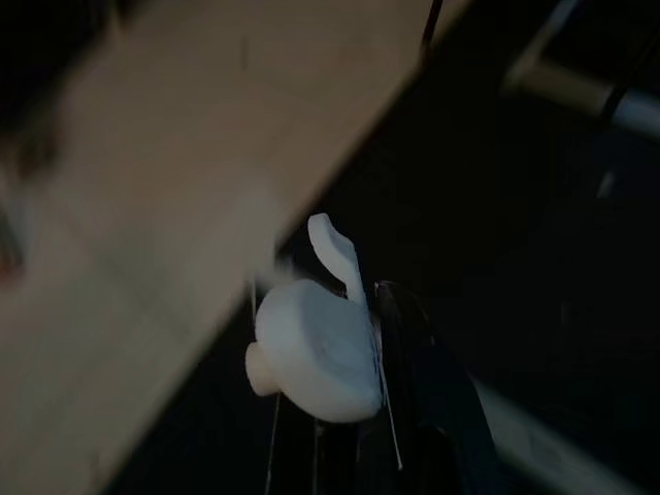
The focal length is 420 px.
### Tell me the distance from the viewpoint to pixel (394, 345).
7.3 cm

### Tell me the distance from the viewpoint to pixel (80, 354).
83.8 cm

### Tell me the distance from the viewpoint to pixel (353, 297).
9.5 cm

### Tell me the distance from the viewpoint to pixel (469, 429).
6.8 cm

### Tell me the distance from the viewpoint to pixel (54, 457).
80.2 cm

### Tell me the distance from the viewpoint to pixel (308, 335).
6.6 cm

